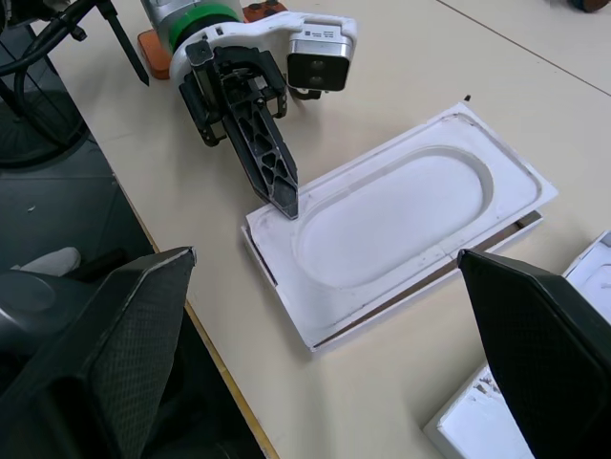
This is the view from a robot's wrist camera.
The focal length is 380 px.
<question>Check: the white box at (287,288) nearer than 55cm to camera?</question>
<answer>yes</answer>
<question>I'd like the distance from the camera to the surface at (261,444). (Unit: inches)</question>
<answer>8.3in</answer>
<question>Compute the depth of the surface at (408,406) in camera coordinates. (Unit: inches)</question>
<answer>8.3in</answer>
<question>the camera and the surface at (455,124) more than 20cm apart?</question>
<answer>yes</answer>
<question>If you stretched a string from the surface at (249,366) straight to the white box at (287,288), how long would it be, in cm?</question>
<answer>5.2cm</answer>
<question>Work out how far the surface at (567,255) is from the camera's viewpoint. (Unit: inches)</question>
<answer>9.4in</answer>
